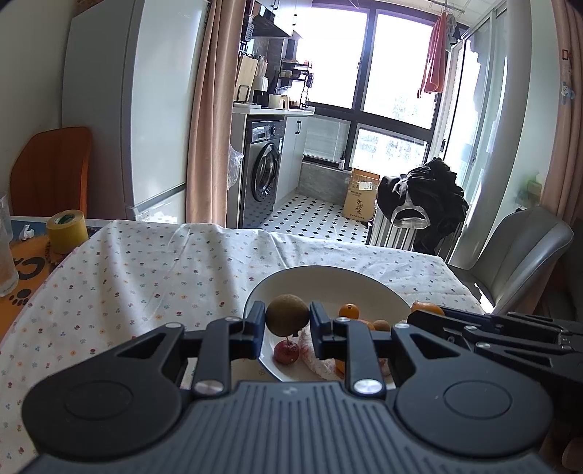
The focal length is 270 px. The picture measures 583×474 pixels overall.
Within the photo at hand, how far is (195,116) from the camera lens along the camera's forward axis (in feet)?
3.320

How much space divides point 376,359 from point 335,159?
2899 mm

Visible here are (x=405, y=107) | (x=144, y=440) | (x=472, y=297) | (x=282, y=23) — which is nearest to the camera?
(x=144, y=440)

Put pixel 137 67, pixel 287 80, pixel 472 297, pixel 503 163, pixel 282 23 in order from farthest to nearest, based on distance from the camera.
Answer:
pixel 287 80 > pixel 282 23 > pixel 503 163 > pixel 137 67 > pixel 472 297

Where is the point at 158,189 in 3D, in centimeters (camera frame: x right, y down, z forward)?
(-51.6, -21.2, 97.9)

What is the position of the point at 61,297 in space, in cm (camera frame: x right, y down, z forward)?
(-30.4, 7.3, 26.2)

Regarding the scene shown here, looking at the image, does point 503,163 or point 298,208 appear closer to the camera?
point 503,163

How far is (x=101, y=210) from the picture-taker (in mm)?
885

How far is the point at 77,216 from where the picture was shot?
1.227ft

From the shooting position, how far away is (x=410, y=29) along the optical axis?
1838mm

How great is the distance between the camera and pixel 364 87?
230.9cm

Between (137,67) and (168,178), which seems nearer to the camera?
(137,67)

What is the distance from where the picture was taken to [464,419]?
41mm

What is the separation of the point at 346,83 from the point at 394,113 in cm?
57.9

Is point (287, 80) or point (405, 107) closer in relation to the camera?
point (405, 107)

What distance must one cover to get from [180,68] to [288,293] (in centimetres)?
98.2

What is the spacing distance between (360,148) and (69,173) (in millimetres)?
2587

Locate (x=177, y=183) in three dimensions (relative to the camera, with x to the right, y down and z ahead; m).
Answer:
(-0.478, -0.258, 1.085)

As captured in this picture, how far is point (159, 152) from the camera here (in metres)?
0.913

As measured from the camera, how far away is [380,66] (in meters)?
2.143

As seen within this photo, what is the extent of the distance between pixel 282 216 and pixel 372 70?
5.648 feet

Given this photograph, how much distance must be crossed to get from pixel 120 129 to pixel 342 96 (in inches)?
92.86

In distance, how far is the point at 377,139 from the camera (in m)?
2.553
